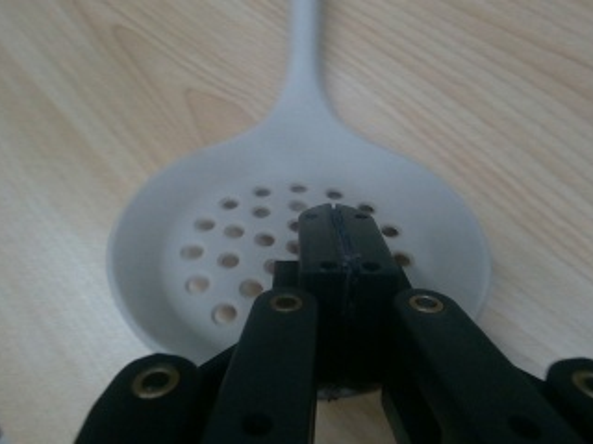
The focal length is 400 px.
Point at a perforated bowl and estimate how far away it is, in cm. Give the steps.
Location: (206, 250)
Opposite edges: (139, 336), (393, 153)
Size in pixels = sqrt((393 - 139)**2 + (336 - 153)**2) = 313 px
True size ~ 10.6 cm
Depth = focal length * true size / size in pixels = 400 * 10.6 / 313 = 13.5 cm
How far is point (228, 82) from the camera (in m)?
0.179
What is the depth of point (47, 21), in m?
0.204
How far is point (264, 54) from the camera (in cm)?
18.4
